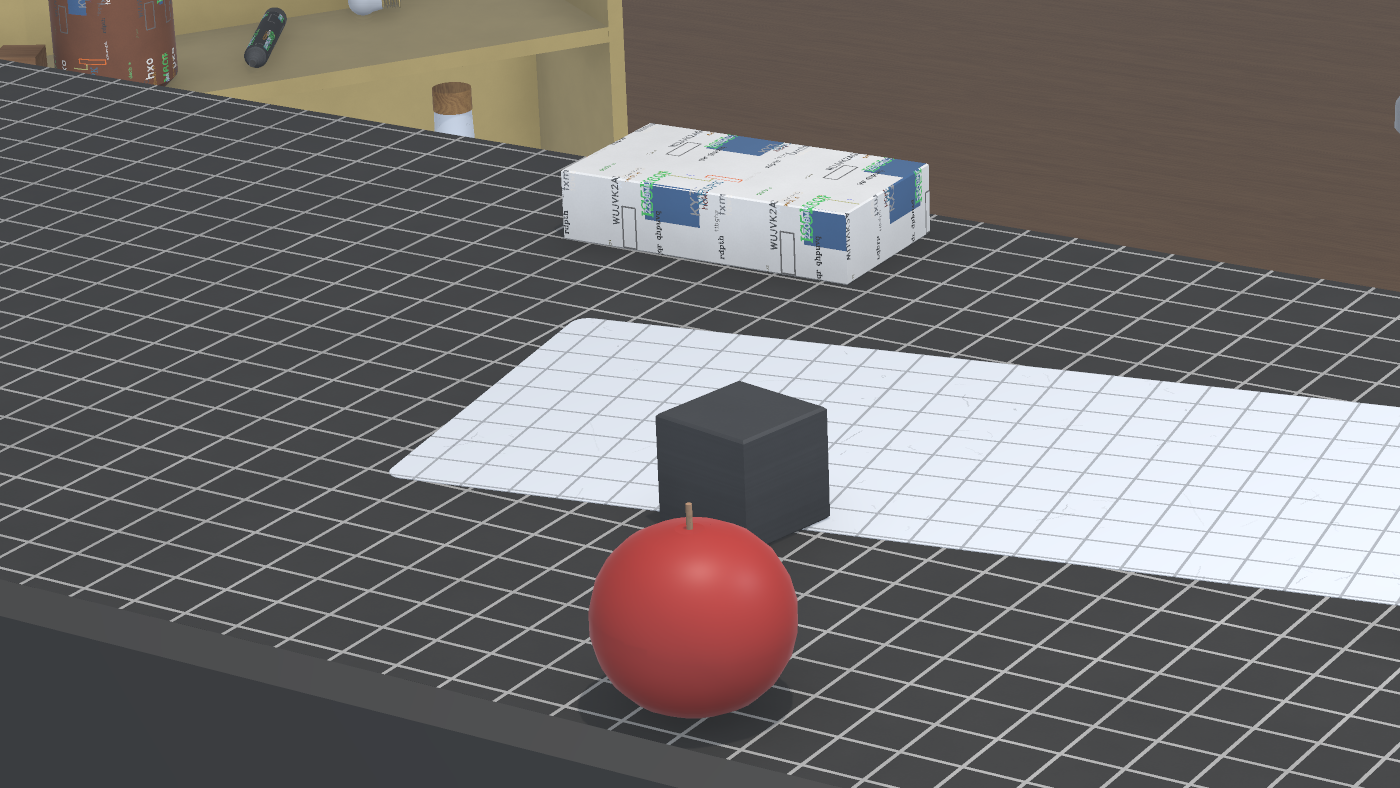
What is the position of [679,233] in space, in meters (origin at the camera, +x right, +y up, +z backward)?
(-0.010, 0.080, -2.142)

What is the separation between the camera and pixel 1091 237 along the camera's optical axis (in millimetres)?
4499

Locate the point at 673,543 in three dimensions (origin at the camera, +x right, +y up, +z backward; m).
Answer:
(-0.010, -0.056, -1.629)

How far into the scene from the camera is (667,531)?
163.8cm

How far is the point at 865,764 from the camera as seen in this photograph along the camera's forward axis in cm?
161.1

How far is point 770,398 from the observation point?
1.823m

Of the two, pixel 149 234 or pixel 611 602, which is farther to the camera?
pixel 149 234

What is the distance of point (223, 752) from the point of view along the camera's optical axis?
119.6cm

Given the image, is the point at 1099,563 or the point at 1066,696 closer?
the point at 1066,696

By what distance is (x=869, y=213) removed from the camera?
83.02 inches

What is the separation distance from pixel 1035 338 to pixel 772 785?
0.934 meters

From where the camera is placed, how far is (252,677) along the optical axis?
1182mm

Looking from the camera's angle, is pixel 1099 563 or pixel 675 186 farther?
pixel 675 186

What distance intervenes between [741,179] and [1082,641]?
499mm

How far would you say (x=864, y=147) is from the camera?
4809 mm

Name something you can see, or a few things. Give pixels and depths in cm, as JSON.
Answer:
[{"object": "box", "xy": [747, 202], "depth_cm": 211.5}]

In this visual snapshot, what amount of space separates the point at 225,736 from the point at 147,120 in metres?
1.238

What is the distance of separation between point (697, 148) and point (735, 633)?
2.017ft
